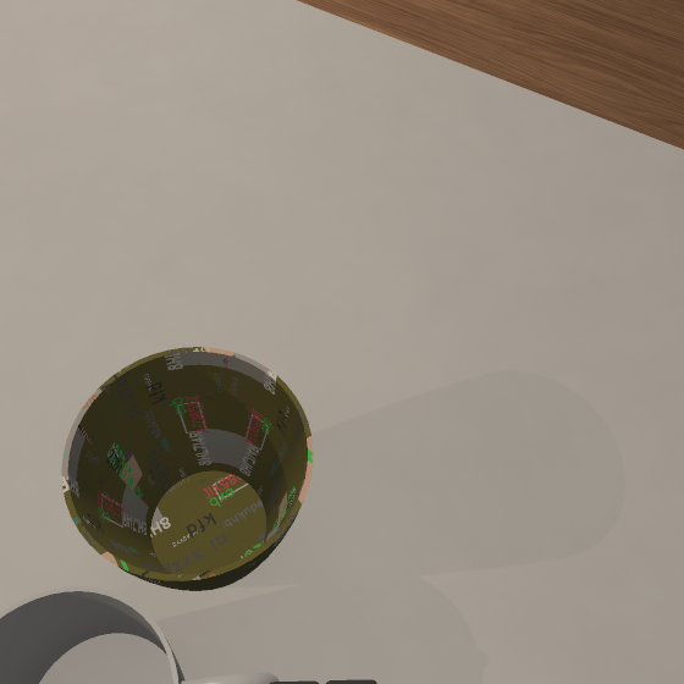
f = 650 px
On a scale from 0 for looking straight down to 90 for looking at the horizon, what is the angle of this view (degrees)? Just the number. 31
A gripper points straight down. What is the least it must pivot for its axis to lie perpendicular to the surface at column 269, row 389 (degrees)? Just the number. 86
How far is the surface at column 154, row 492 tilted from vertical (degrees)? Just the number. 11
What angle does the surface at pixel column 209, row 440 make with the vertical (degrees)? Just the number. 10
